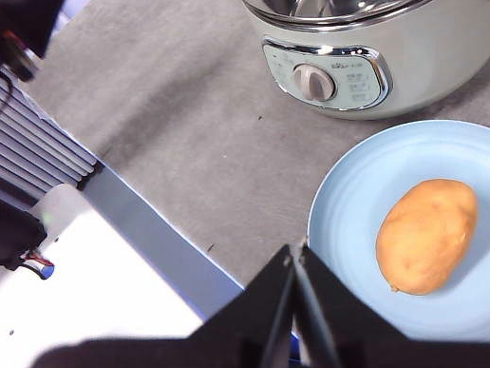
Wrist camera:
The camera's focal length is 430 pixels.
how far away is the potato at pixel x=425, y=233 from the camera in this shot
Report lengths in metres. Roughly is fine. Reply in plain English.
The potato at pixel x=425, y=233 lies at roughly 0.30 m from the camera.
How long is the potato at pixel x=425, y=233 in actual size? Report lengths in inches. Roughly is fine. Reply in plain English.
The longest side of the potato at pixel x=425, y=233 is approximately 4 in.
